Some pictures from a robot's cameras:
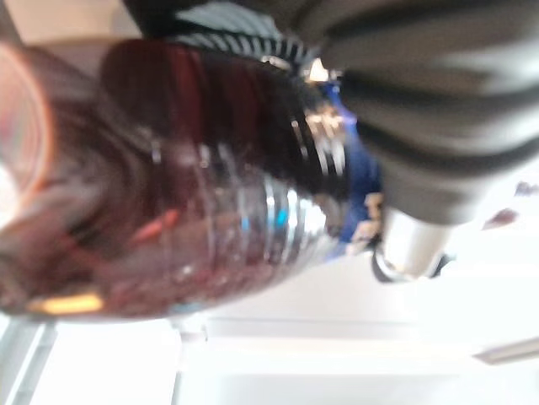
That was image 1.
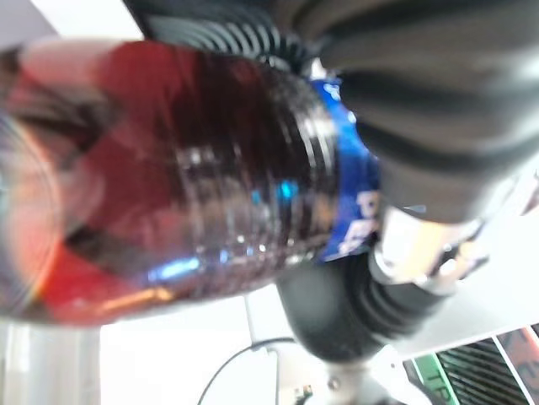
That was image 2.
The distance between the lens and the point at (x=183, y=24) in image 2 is 7.2 cm.
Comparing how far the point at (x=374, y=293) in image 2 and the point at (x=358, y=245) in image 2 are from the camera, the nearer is the point at (x=358, y=245) in image 2.
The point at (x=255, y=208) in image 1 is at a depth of 6.4 cm.
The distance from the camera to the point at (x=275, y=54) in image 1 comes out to 7.8 cm.
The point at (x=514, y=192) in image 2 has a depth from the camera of 8.6 cm.
